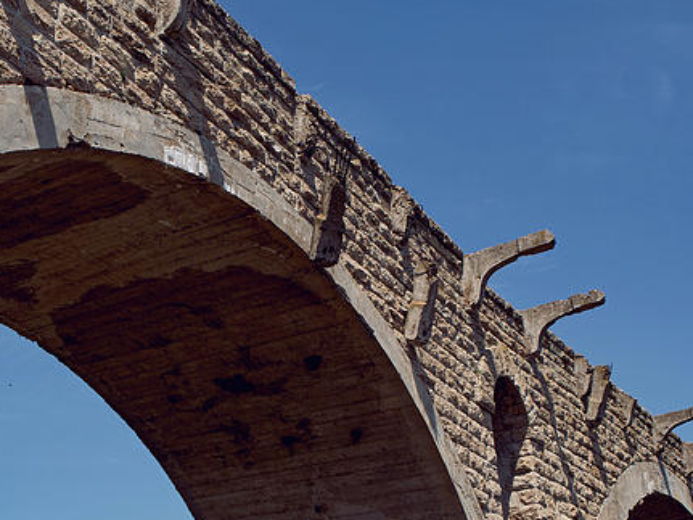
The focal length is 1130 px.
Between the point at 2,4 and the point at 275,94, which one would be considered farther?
the point at 275,94

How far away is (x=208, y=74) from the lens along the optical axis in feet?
21.1

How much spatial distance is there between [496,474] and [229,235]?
3676 mm

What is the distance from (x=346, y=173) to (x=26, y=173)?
2.87 meters

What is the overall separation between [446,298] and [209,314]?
7.63 ft

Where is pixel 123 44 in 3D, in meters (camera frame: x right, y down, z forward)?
(-1.12, -1.08, 5.62)

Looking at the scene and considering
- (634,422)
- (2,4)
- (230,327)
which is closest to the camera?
(2,4)

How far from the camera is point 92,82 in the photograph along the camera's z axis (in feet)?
17.4

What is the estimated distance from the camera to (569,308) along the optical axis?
10.9 metres

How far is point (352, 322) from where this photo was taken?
7.66m

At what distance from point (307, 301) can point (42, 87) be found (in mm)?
3007

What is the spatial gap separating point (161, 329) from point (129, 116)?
2.56 meters

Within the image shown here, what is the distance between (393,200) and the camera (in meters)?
8.70

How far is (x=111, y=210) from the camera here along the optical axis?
623cm

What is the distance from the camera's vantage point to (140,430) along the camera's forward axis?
8.64m

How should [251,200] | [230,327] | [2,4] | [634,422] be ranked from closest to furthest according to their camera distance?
[2,4]
[251,200]
[230,327]
[634,422]

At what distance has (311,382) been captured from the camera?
8.12 m

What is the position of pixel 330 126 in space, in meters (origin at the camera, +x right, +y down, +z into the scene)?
(-0.12, -0.91, 7.84)

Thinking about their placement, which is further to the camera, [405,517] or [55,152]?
[405,517]

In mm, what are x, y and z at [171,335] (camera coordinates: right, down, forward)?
(-1228, 529, 7813)

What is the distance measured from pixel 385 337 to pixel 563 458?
3.39 meters

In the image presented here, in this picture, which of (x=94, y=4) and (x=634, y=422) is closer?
(x=94, y=4)

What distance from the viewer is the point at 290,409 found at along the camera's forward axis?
27.4ft
